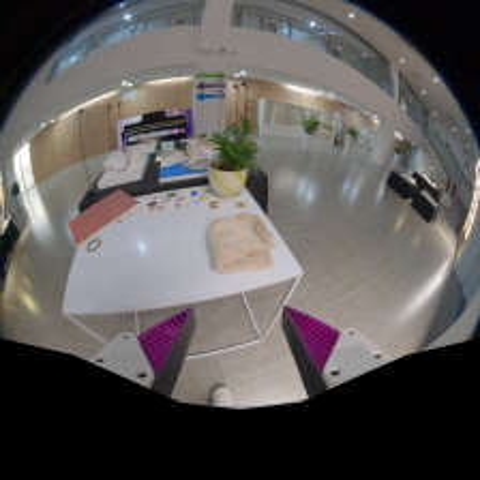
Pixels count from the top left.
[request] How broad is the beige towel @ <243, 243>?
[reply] Best guess: 19.2 centimetres.
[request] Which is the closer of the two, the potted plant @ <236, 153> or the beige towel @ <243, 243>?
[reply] The beige towel, by the look of it.
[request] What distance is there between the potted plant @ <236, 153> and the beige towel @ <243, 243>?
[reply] Close to 38.1 centimetres.
